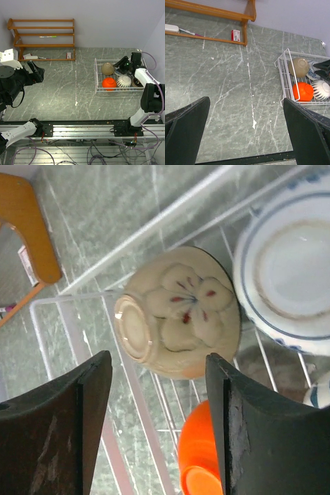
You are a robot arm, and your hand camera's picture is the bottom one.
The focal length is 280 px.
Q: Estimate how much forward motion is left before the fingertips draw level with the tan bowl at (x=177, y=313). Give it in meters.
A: 0.040
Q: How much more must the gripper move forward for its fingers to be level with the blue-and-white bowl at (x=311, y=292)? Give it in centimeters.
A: 1.6
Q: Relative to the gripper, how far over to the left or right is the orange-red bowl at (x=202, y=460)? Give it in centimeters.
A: 2.9 right
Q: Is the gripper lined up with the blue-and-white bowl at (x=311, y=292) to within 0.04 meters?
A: no
